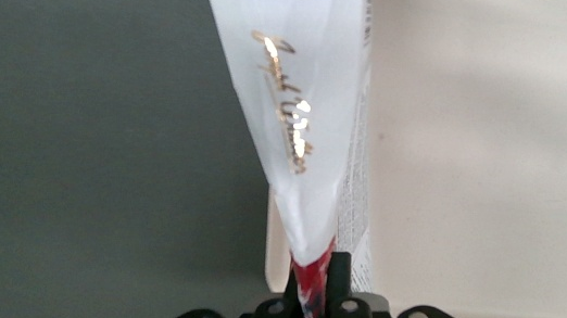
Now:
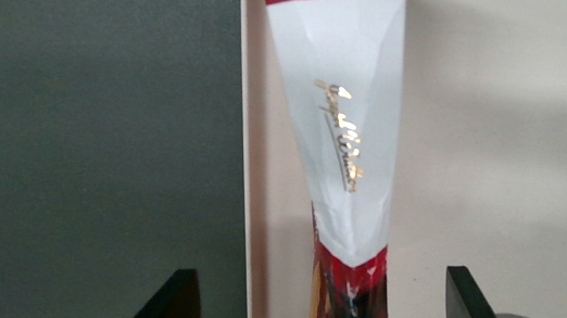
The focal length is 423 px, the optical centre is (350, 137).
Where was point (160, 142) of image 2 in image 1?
[198, 93]
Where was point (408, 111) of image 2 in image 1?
[413, 78]
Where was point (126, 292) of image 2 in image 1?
[161, 221]
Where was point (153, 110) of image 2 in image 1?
[194, 64]
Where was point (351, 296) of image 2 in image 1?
moved
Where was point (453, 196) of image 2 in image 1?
[444, 152]
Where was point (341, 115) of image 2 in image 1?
moved
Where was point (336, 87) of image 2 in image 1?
moved
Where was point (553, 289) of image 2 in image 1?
[518, 231]
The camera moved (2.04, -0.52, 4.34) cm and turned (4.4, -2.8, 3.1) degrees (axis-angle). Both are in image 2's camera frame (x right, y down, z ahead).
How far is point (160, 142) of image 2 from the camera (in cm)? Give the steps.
Match in image 1: (198, 93)
Lens distortion: small
Without the rotation = (198, 93) rotated by (-4.4, 2.8, -3.1) degrees = (220, 134)
Disparity in x = 220 − 160 = 60 px
Pixels from centre = 220 − 350 = -130 px
Depth = (focal length × move right − pixels from centre × move ahead) ÷ disparity = (423 × 2.04 − (-130) × 4.34) ÷ 60 = (862.92 − (-564.2)) ÷ 60 = 1427.12 ÷ 60 = 23.8 cm
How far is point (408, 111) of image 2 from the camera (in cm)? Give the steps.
Match in image 1: (413, 78)
Lens distortion: small
Without the rotation = (413, 78) rotated by (-4.4, 2.8, -3.1) degrees = (431, 107)
Disparity in x = 431 − 408 = 23 px
Pixels from centre = 431 − 350 = 81 px
Depth = (focal length × move right − pixels from centre × move ahead) ÷ disparity = (423 × 2.04 − 81 × 4.34) ÷ 23 = (862.92 − 351.54) ÷ 23 = 511.38 ÷ 23 = 22.2 cm
